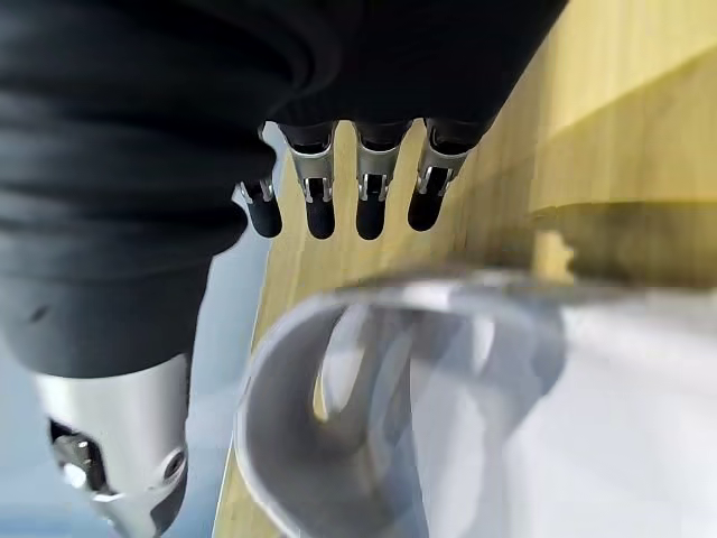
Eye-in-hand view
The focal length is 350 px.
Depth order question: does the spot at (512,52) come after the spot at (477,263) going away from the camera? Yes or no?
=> no
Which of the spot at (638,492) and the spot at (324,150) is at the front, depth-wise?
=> spot at (638,492)
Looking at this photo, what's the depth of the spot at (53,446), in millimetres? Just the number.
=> 66
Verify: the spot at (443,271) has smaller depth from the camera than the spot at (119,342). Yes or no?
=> no
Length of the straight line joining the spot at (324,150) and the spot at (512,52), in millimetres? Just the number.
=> 77
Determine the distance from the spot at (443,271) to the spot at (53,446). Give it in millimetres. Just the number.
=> 115
